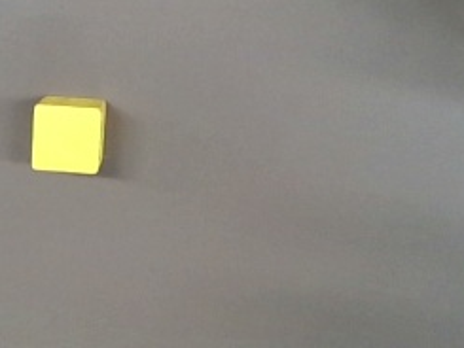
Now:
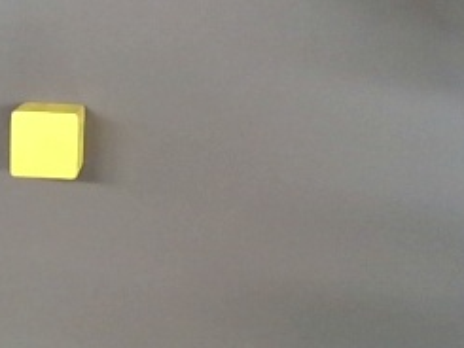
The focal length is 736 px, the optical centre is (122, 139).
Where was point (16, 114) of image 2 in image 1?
[38, 107]
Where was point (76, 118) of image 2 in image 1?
[98, 113]
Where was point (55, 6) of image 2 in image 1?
[80, 1]
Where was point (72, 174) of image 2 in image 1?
[93, 169]
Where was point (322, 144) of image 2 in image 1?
[342, 146]
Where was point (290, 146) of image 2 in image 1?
[310, 147]
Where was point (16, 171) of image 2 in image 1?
[37, 164]
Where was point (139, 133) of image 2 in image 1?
[159, 130]
